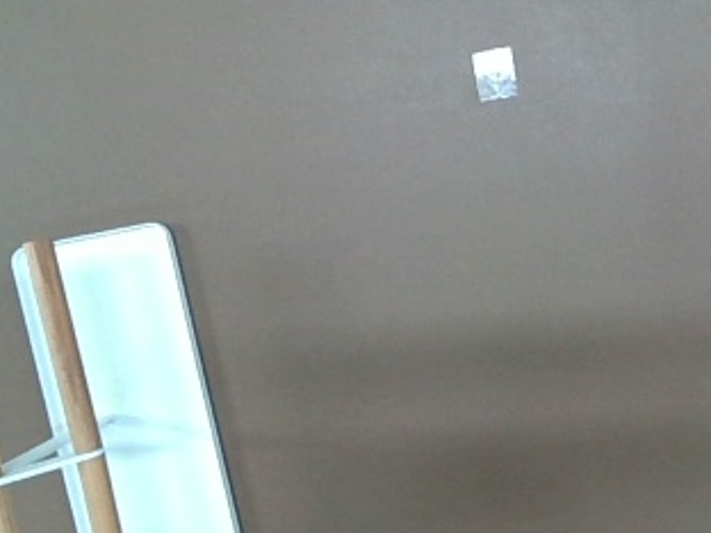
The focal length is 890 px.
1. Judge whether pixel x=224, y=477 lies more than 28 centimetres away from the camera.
yes
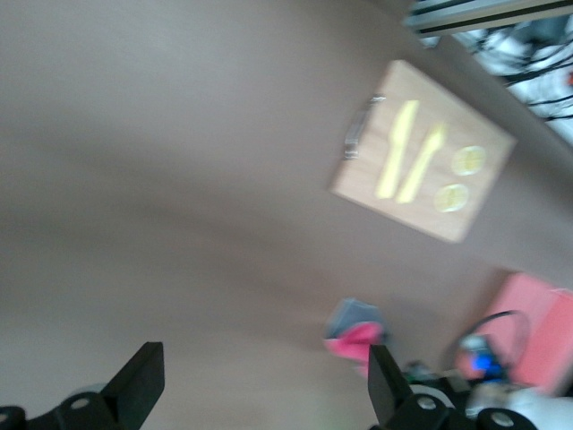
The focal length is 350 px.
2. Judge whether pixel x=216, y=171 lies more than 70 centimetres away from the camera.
no
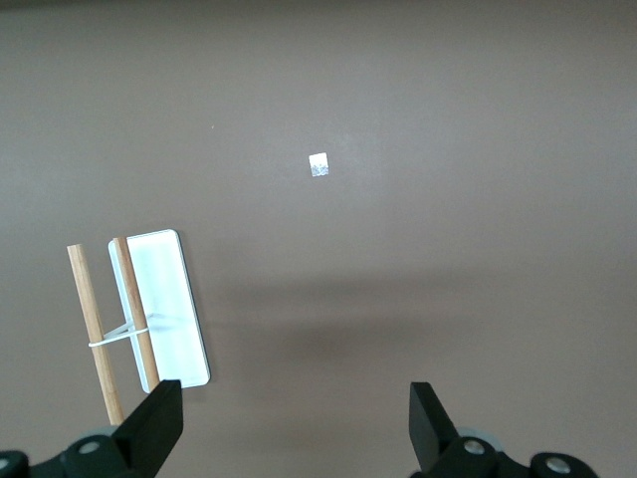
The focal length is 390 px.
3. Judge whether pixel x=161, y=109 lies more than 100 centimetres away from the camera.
no
